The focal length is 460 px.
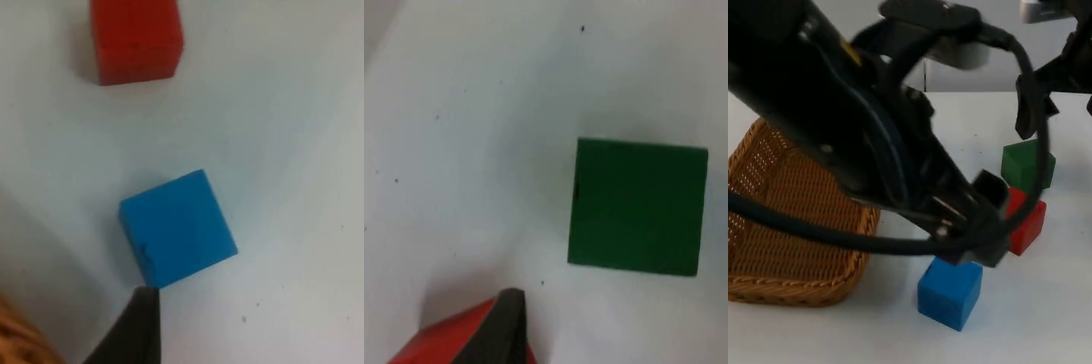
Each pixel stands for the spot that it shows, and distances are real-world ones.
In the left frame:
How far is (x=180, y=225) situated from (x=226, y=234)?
0.03 metres

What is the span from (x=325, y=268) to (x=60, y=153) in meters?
0.18

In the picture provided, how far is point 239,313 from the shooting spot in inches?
11.17

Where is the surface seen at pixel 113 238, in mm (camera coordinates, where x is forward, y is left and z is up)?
(281, 42, -34)

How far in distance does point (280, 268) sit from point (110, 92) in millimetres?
155

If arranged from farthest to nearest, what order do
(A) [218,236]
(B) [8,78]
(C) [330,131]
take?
1. (C) [330,131]
2. (B) [8,78]
3. (A) [218,236]

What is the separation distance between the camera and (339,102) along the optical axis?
0.32 m

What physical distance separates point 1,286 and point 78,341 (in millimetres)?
54

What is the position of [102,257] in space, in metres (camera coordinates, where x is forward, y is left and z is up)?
(0.278, 0.048, -0.045)

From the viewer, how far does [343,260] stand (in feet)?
0.98

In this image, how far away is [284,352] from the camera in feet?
0.93

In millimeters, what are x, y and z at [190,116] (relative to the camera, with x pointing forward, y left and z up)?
(303, -6, 43)

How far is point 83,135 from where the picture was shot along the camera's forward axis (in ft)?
0.95

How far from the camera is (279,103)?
0.31m

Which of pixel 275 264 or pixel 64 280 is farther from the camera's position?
pixel 275 264

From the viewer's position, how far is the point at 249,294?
0.940 feet

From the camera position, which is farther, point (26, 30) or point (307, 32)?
point (307, 32)

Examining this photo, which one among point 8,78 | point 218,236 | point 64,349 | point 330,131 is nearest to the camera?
point 218,236

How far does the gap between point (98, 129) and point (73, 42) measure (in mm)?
60

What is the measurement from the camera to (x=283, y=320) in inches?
11.28

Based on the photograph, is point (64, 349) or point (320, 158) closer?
point (64, 349)

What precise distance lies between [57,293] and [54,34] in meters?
0.16

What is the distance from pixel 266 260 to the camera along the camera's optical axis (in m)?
0.29
